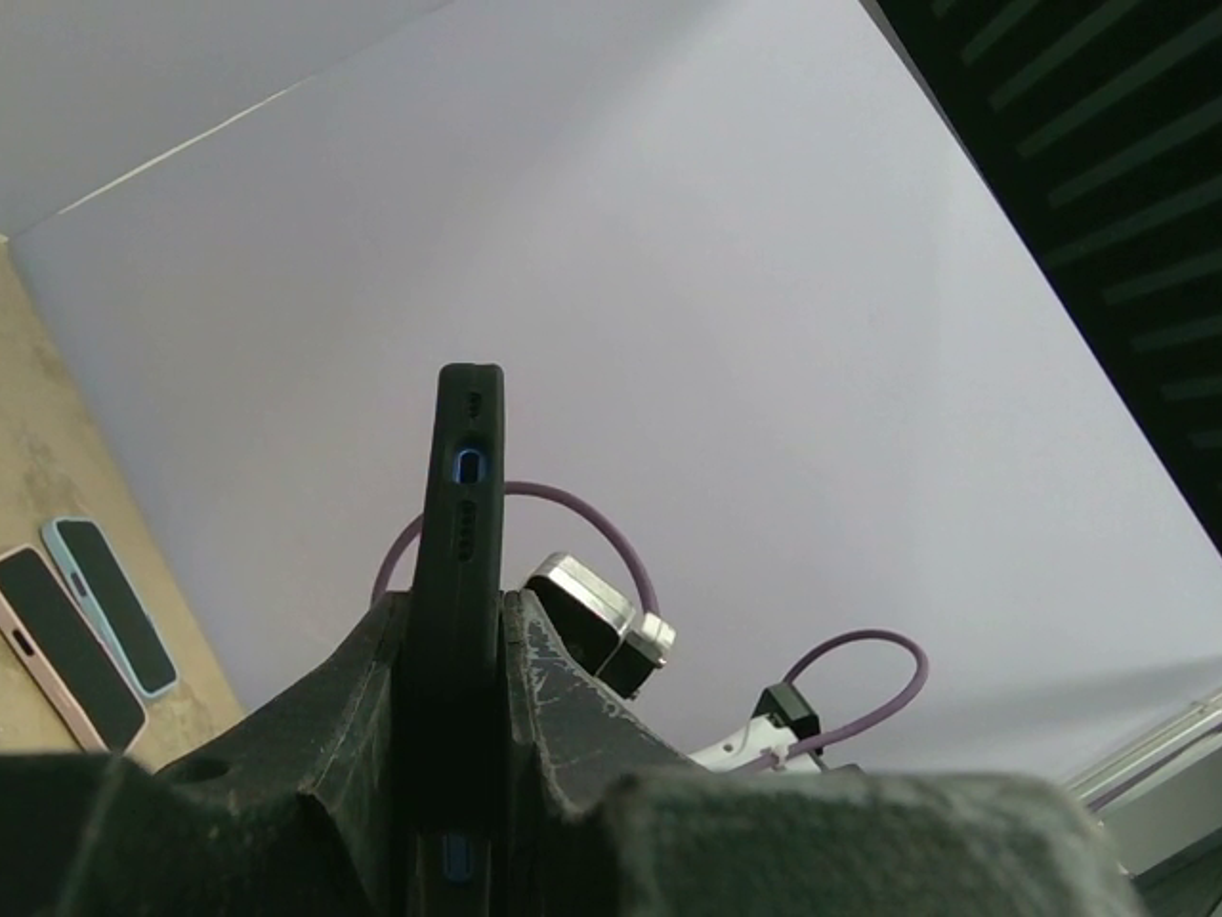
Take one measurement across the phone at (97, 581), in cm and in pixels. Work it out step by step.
Actual span ≈ 15.0 cm
Edge pixels: (62, 518), (161, 693)
Span in the image = √((161 - 62)² + (693 - 518)²) = 201 px
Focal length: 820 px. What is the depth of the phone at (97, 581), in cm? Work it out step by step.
Depth = focal length · actual span / span in the image = 820 · 15.0 / 201 = 61.2 cm
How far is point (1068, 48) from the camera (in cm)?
218.2
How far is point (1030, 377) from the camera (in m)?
0.848
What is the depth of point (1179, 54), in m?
1.952
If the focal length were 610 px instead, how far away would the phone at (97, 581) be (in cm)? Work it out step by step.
Depth = focal length · actual span / span in the image = 610 · 15.0 / 201 = 45.5 cm
